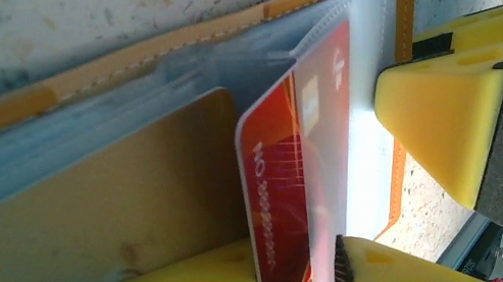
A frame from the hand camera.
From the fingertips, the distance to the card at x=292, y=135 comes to 3.6 cm.
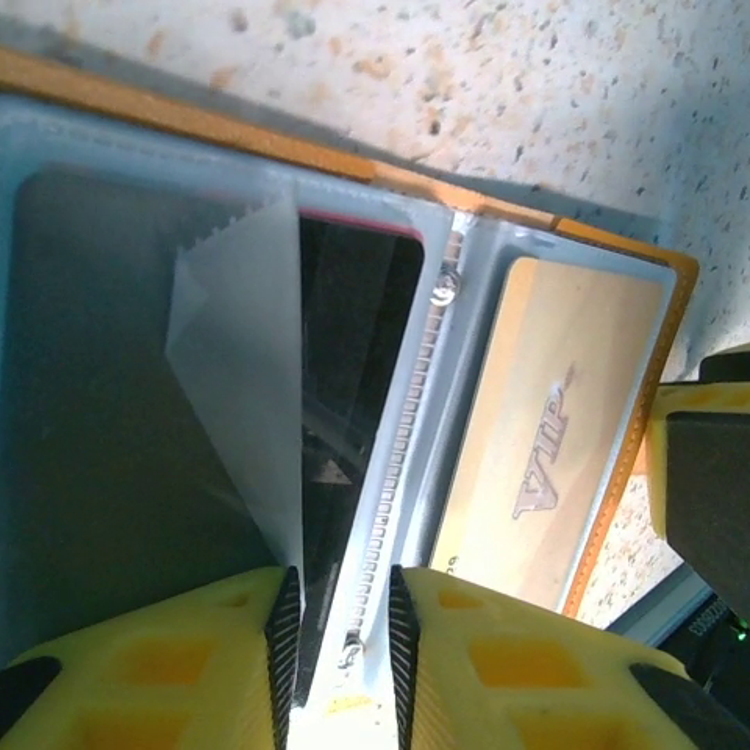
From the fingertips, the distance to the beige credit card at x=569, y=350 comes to 6.9 cm.
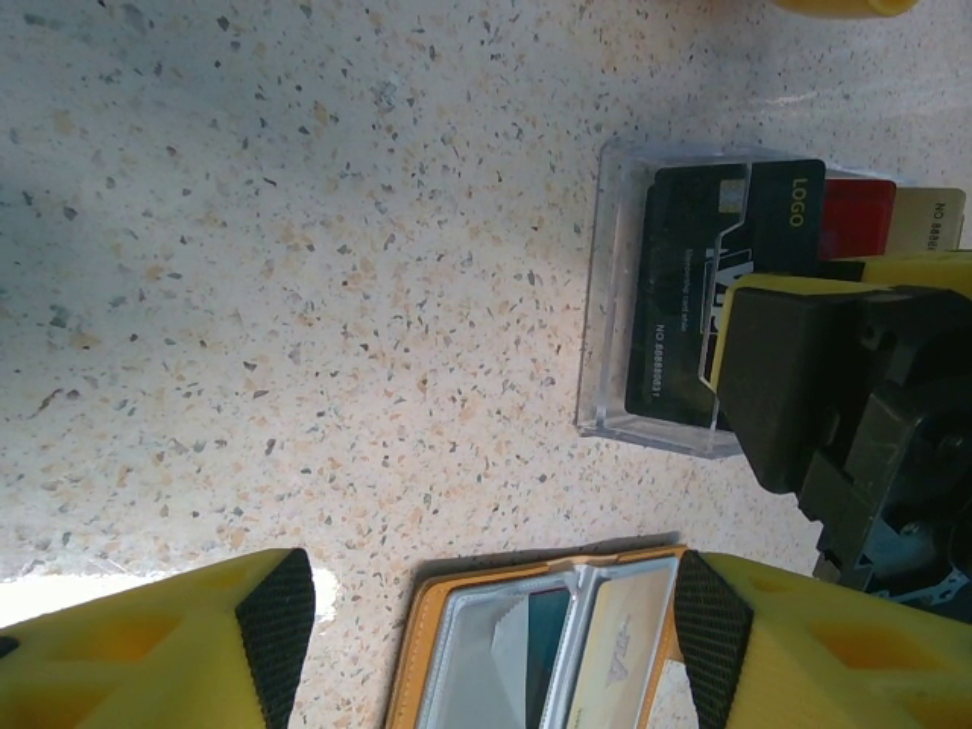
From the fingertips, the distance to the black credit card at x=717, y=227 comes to 15.5 cm.
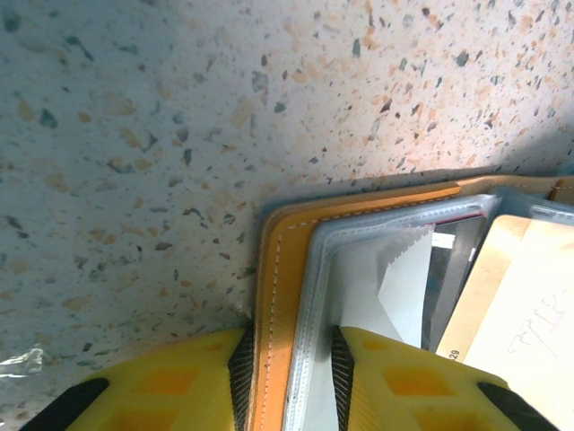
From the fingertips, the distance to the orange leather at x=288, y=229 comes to 3.7 cm.
